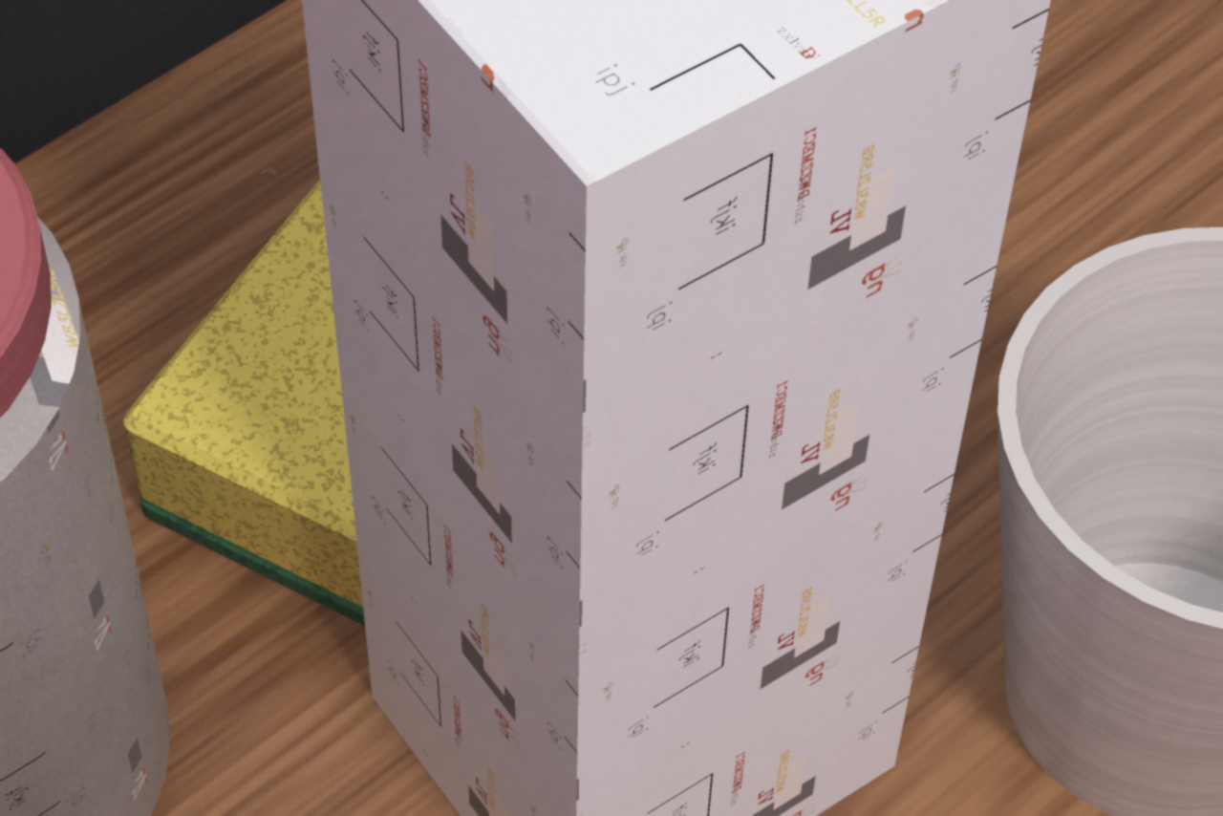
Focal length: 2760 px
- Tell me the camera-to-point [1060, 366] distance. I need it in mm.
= 493
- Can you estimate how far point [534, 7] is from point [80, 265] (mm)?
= 273
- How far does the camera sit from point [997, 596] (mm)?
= 547
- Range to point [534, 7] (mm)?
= 342
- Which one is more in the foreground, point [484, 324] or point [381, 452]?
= point [484, 324]
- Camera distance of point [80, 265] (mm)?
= 594
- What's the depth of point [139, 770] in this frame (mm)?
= 495
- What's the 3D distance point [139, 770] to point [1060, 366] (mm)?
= 180
